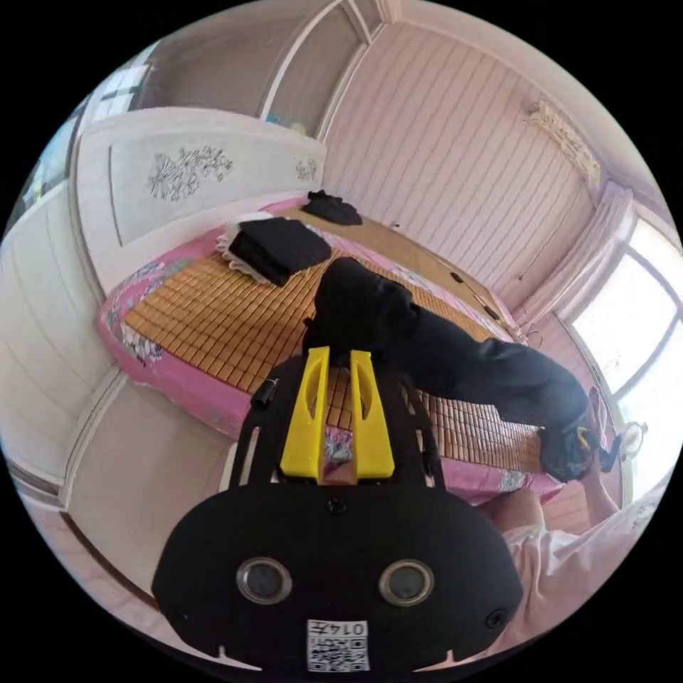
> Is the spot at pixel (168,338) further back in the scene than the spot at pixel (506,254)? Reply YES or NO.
NO
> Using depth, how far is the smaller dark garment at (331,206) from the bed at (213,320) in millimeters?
1428
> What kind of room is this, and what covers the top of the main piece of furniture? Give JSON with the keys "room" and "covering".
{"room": "bedroom", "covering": "brown slatted mat over pink floral fabric"}
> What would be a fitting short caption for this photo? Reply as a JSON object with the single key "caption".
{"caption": "A gripper with yellow fingers in front of dark clothing on a bed"}
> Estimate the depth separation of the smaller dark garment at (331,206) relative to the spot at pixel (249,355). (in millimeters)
939
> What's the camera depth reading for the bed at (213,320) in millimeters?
454
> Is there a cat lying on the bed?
No, there isn't.
